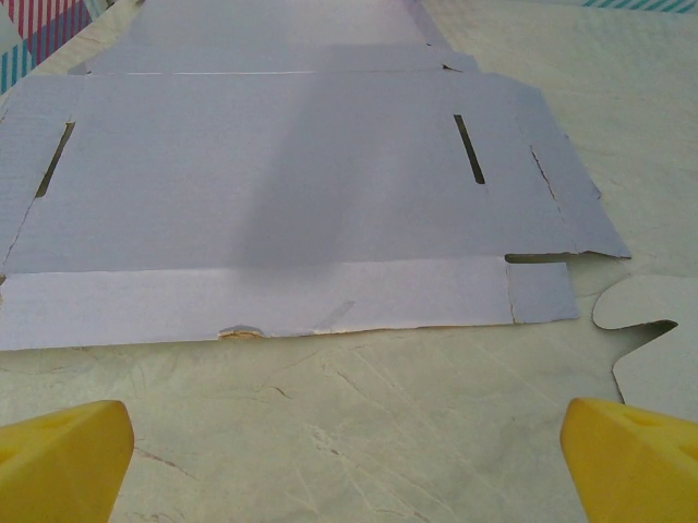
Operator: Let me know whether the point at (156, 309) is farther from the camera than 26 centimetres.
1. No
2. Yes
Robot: 1
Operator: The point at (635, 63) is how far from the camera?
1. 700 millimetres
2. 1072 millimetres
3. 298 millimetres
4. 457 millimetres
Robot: 3
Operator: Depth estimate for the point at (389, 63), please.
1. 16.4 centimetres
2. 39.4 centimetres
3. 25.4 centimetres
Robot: 3
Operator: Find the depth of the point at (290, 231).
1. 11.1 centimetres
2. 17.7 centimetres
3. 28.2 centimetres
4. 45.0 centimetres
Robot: 2
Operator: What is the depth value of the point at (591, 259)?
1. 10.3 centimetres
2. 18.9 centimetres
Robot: 2
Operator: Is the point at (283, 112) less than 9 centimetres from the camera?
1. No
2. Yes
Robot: 1
